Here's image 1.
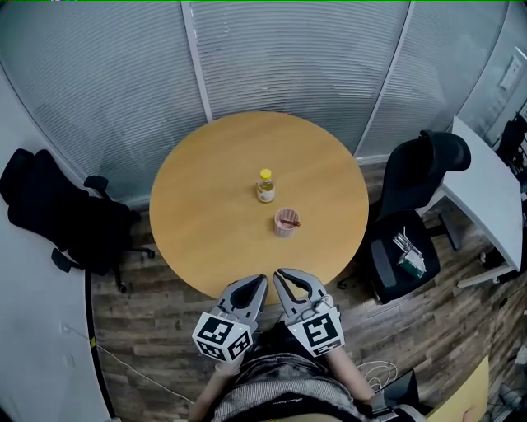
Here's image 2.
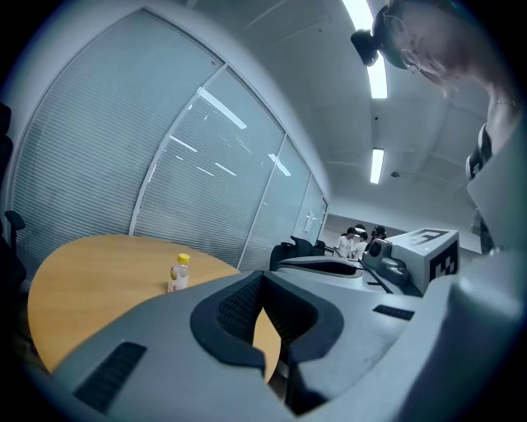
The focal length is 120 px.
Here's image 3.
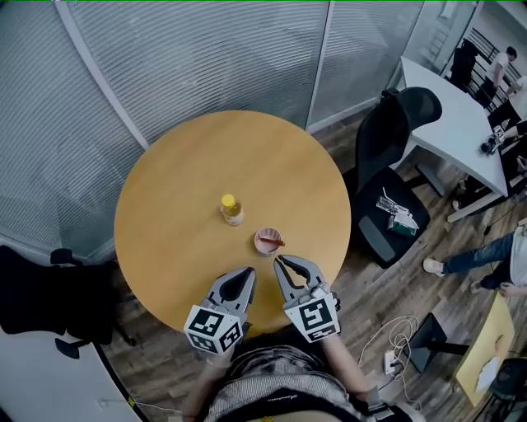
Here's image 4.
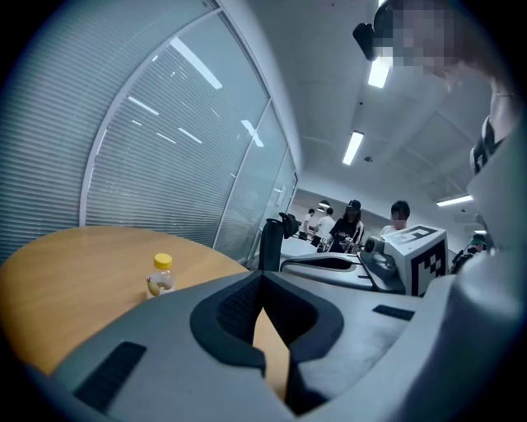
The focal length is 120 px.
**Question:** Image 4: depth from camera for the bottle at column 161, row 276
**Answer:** Approximately 0.22 m.

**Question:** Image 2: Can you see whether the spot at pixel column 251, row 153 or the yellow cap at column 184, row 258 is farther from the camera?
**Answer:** The spot at pixel column 251, row 153.

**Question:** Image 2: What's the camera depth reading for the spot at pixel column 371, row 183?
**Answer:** Approximately 3.29 m.

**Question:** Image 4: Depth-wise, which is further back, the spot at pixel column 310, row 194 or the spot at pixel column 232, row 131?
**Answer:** The spot at pixel column 310, row 194.

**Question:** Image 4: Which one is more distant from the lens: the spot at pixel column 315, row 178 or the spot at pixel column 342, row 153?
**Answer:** The spot at pixel column 315, row 178.

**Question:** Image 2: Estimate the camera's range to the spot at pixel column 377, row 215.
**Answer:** Approximately 3.08 m.

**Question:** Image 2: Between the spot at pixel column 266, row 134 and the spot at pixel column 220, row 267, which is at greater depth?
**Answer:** The spot at pixel column 266, row 134.

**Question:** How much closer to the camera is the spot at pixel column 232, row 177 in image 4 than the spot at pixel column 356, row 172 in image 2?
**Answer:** 2.03 m.

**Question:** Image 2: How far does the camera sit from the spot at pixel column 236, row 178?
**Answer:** Approximately 1.20 m.

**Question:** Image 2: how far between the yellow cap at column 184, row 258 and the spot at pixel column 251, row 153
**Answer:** Approximately 1.19 m.

